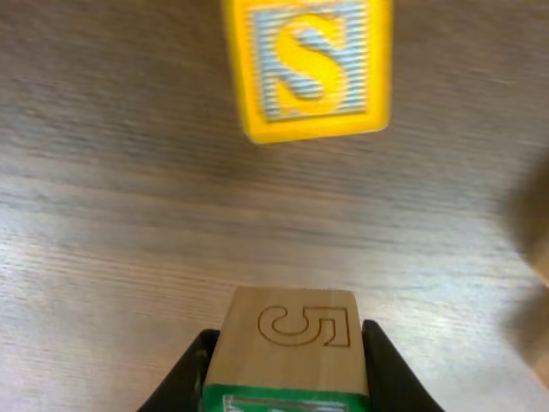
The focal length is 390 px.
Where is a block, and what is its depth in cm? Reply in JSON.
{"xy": [286, 374], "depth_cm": 7.1}
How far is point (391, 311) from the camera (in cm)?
14.6
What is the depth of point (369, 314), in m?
0.15
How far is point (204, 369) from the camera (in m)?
0.07
